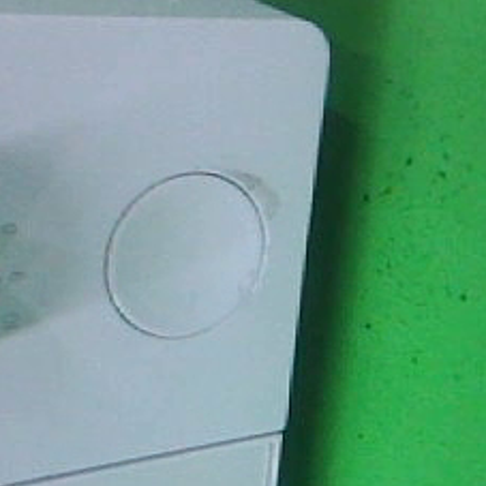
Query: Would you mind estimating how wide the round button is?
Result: 35 millimetres
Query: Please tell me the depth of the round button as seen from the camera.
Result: 214 millimetres
